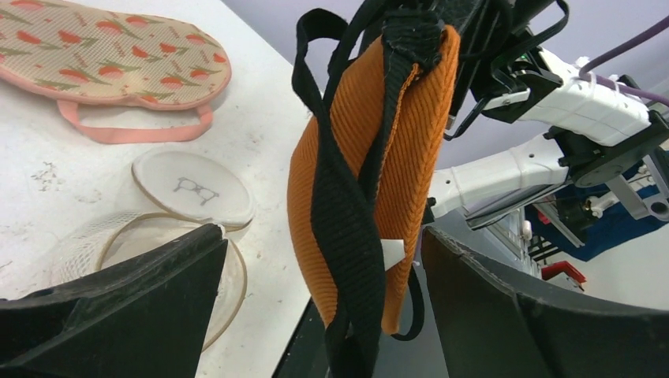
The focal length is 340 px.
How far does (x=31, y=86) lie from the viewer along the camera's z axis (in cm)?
37.6

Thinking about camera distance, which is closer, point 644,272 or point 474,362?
point 474,362

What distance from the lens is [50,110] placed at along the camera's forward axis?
0.42m

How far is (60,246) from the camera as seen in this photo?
0.36 metres

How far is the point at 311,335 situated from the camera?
47.0 centimetres

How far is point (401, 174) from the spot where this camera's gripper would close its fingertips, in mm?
53

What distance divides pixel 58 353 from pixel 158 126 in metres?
0.50

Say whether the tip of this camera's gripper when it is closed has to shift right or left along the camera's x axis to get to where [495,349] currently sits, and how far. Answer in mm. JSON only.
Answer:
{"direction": "right", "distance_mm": 43}

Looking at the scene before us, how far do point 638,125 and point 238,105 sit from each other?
1.860 ft

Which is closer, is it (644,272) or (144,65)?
(144,65)

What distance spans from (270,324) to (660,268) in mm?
1978

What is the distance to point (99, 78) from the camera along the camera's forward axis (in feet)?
1.44

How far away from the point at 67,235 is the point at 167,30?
1.120ft

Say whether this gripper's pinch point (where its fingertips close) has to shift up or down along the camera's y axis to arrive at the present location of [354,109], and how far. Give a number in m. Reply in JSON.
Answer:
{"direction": "up", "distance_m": 0.043}

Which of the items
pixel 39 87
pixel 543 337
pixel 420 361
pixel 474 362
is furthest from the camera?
pixel 420 361

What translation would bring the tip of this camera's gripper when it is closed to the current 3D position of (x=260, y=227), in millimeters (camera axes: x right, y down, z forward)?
(-102, 35, 361)

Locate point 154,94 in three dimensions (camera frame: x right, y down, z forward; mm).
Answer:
(-252, -140, 478)

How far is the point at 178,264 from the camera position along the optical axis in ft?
0.34

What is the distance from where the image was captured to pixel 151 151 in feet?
1.48

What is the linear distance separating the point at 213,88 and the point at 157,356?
50.0 cm

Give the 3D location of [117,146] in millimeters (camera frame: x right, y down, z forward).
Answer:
(-283, -61, 444)

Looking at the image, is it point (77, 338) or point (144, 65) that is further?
point (144, 65)

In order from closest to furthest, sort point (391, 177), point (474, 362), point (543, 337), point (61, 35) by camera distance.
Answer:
point (543, 337), point (474, 362), point (391, 177), point (61, 35)

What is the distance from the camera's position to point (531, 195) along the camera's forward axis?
22.15 inches

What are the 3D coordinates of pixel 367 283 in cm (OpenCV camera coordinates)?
(1.0, 2.5, 9.5)

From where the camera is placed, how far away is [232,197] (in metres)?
0.47
